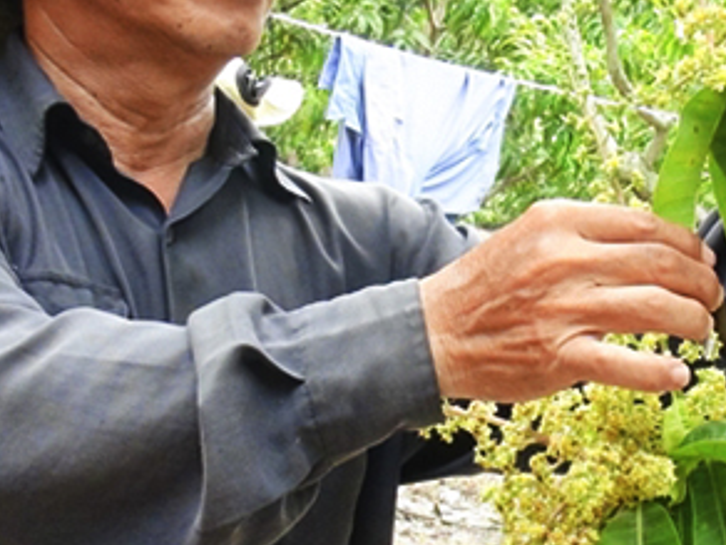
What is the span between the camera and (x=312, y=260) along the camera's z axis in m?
1.53

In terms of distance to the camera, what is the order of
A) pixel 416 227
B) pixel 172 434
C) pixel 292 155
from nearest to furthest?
pixel 172 434, pixel 416 227, pixel 292 155

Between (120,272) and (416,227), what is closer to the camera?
(120,272)

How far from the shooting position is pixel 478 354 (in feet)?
2.58

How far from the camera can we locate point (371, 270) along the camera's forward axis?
159 cm

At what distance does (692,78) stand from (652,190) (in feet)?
0.35

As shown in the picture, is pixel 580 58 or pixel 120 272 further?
pixel 120 272

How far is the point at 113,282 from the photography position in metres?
1.37

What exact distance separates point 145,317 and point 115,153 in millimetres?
187

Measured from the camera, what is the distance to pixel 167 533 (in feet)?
2.64

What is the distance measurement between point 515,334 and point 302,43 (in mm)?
6572

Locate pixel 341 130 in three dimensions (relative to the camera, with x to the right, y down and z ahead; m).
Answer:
(-0.09, -0.62, 6.02)

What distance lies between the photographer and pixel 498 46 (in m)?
7.06

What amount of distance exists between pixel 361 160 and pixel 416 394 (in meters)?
5.22

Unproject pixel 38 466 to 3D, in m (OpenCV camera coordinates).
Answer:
(-0.18, 0.11, 0.81)

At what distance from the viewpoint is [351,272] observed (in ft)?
5.15

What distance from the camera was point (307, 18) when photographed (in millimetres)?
7487

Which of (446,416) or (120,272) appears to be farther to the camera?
(120,272)

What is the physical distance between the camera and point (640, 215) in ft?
2.59

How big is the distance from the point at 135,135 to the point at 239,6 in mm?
232

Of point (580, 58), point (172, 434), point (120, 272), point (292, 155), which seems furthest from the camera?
point (292, 155)

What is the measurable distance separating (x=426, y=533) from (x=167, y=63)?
4969 mm

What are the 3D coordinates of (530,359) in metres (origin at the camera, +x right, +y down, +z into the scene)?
(0.09, 0.05, 0.76)
